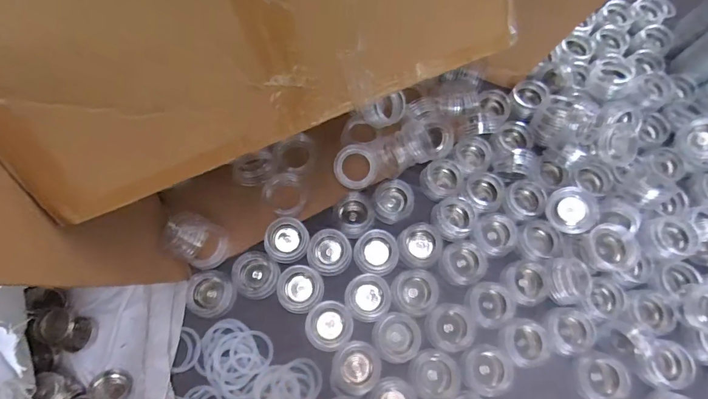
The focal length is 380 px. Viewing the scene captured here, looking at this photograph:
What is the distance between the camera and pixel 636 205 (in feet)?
1.80

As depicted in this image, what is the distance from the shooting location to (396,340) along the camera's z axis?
1.688ft

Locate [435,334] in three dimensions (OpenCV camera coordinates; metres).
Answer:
(0.111, 0.184, 0.523)

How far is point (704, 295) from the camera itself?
50.9 cm

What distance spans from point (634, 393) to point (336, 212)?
0.46m

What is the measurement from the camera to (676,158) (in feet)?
1.99

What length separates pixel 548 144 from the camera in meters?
0.59

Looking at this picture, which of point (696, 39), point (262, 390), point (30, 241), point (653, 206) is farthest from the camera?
point (696, 39)

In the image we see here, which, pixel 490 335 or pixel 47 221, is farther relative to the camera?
pixel 490 335

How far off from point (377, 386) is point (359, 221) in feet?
0.74

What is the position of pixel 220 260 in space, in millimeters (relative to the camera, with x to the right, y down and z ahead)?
(-195, 89, 559)

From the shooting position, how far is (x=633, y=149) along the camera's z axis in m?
0.58

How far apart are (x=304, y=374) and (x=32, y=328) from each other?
13.96 inches

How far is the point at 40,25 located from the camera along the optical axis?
0.866 feet

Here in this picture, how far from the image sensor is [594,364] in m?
0.51

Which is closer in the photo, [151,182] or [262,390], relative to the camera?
[151,182]

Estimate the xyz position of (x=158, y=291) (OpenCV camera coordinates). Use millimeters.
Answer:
(-269, 126, 526)

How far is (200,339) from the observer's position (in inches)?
20.35

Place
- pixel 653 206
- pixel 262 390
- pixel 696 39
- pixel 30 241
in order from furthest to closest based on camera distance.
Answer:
pixel 696 39 > pixel 653 206 > pixel 262 390 > pixel 30 241

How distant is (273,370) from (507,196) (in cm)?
41.7

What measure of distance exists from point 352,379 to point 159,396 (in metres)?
0.24

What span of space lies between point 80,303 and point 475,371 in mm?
549

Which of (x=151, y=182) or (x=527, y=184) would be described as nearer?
(x=151, y=182)
